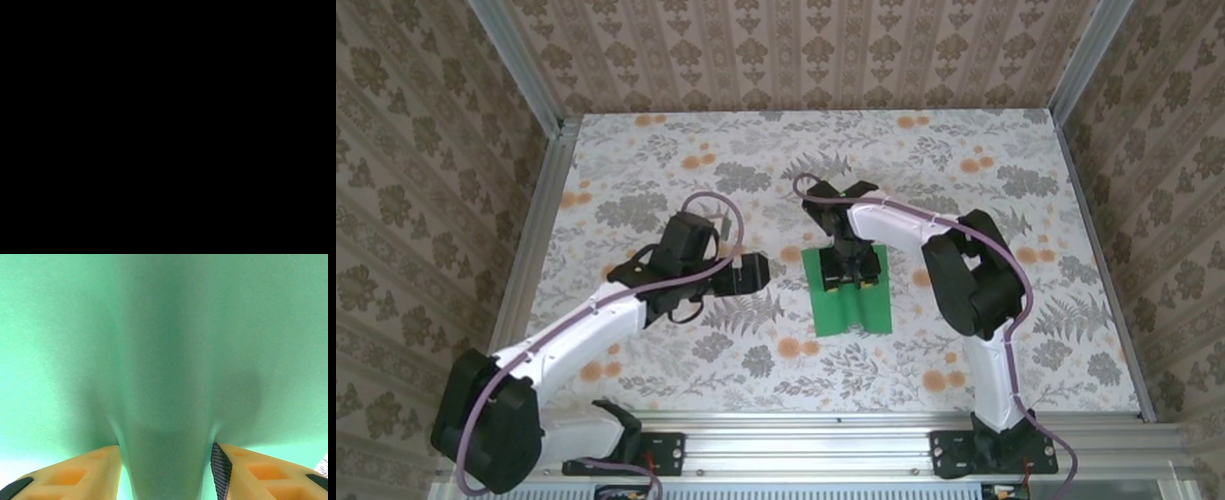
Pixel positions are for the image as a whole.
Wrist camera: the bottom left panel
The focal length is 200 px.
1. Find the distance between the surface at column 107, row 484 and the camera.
0.071m
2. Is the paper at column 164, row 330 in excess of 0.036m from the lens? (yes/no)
yes
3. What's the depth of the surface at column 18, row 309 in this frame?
0.063m
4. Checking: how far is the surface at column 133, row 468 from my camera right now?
0.095m
